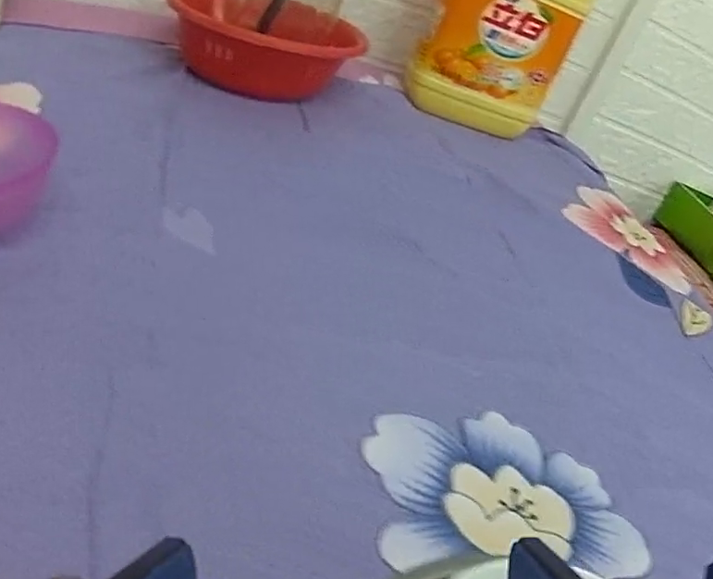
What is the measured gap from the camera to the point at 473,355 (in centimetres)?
38.0

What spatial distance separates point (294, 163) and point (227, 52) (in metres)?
0.129

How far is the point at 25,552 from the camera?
0.201m

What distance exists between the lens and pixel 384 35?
0.744m

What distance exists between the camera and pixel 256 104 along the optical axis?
1.863ft

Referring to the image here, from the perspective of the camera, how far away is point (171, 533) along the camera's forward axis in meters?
0.229

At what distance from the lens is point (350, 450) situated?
0.956 feet

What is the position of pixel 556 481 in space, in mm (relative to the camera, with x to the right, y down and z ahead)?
(98, 92, 318)

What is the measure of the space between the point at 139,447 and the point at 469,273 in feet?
0.859

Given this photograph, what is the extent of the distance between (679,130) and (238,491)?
2.895 ft

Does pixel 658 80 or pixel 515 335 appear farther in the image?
pixel 658 80

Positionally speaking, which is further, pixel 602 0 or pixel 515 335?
pixel 602 0

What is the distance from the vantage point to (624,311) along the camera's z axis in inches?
19.32

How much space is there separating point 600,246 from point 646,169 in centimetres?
46.9

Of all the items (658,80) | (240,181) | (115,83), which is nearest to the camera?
(240,181)

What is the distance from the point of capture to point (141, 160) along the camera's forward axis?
1.408ft

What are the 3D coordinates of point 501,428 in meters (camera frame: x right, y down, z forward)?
(0.073, 0.069, 0.337)

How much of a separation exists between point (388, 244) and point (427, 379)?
123 mm

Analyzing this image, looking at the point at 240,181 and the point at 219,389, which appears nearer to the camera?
the point at 219,389

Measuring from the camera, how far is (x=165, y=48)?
2.013 feet

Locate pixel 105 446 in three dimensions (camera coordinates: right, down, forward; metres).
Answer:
(-0.097, 0.058, 0.250)

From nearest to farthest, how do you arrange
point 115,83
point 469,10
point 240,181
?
point 240,181 < point 115,83 < point 469,10

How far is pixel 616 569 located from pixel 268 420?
0.565 ft
